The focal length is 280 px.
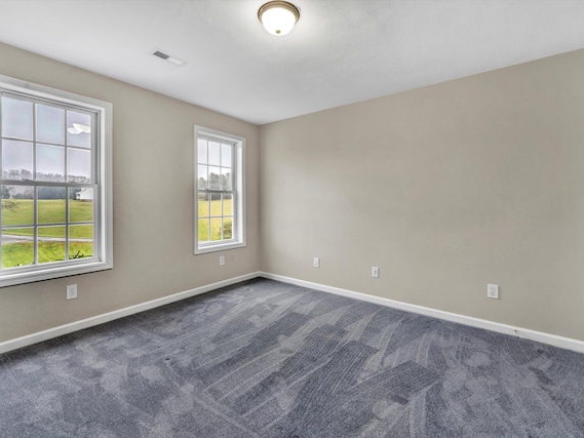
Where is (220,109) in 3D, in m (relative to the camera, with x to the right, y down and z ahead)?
(-1.01, -1.54, 3.95)

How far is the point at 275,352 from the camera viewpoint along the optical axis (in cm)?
238

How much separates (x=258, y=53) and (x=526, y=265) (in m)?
3.12

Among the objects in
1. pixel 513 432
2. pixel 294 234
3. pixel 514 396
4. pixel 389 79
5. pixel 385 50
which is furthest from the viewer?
pixel 294 234

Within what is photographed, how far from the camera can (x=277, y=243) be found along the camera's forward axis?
4574mm

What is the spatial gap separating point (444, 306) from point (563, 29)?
8.47 feet

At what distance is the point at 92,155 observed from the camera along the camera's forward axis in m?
2.92

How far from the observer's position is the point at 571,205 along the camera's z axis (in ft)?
8.21

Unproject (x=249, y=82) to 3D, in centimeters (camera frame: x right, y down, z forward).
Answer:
(-46, -149, 308)

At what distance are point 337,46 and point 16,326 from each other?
3619 mm

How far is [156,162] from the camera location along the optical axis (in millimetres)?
3374

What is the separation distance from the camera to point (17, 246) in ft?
8.07

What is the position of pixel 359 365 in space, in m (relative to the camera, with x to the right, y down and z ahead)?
(0.52, 1.13, 2.21)

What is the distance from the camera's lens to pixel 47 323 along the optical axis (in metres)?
2.55

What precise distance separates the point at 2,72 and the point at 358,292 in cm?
417

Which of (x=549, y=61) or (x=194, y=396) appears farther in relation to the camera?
(x=549, y=61)

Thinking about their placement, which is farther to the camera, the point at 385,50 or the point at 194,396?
the point at 385,50

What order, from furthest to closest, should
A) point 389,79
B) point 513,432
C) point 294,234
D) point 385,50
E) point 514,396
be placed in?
point 294,234, point 389,79, point 385,50, point 514,396, point 513,432

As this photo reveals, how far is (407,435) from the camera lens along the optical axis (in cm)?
155

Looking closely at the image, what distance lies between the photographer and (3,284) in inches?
90.7

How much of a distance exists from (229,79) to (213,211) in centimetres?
192

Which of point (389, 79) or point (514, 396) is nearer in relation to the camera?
point (514, 396)

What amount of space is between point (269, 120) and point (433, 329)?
358 centimetres
